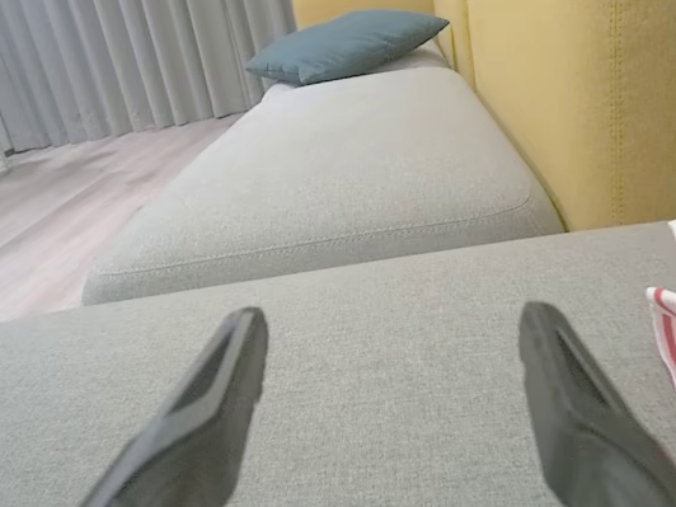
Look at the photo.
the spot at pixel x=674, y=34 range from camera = 51.1 cm
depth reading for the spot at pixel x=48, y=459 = 32.3 cm
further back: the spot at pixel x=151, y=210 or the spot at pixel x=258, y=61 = The spot at pixel x=258, y=61
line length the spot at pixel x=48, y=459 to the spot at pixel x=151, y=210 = 54.4 cm
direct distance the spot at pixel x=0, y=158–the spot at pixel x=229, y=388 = 386.2 cm
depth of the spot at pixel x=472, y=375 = 30.7 cm
